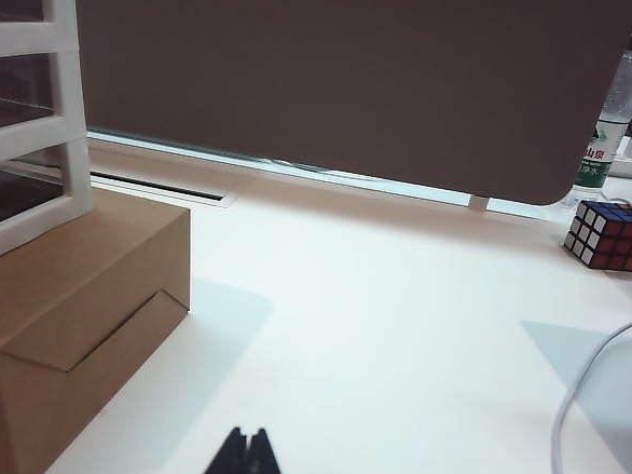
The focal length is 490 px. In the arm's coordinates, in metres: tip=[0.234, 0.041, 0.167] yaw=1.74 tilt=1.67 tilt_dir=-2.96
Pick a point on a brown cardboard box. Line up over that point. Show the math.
Brown cardboard box: at (54, 324)
Where the gripper would land: below the image
Gap right in the image ≈ -0.101 m
Gap up in the image ≈ 0.127 m
Image right, in the arm's axes = (cos(yaw), sin(yaw)) = (cos(1.74), sin(1.74)) = (-0.168, 0.986)
Image up, in the arm's axes = (-sin(yaw), cos(yaw)) = (-0.986, -0.168)
Move = gap right * image right + gap up * image up = -0.101 * (-0.168, 0.986) + 0.127 * (-0.986, -0.168) = (-0.108, -0.121) m
New position = tip + move = (0.234, 0.041) + (-0.108, -0.121) = (0.126, -0.080) m
Length of the move = sqrt((-0.108)^2 + (-0.121)^2) = 0.162 m
Lined up before the move (within 0.02 m)? 0.162 >= 0.02, so no
